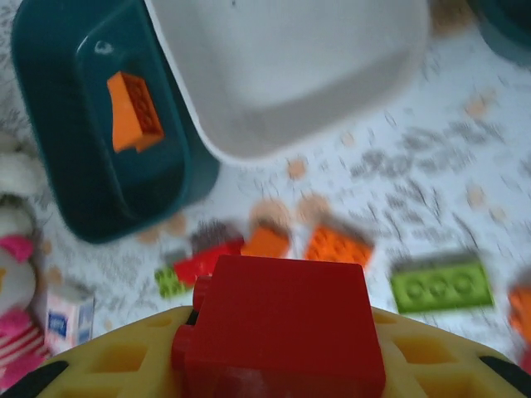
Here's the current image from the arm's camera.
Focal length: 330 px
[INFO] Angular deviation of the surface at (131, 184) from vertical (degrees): 90
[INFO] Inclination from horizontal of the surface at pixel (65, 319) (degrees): 3
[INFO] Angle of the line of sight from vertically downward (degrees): 24
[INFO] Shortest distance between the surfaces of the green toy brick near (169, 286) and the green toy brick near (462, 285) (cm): 18.4
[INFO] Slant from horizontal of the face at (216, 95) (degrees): 82
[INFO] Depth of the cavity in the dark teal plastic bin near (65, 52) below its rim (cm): 6.3
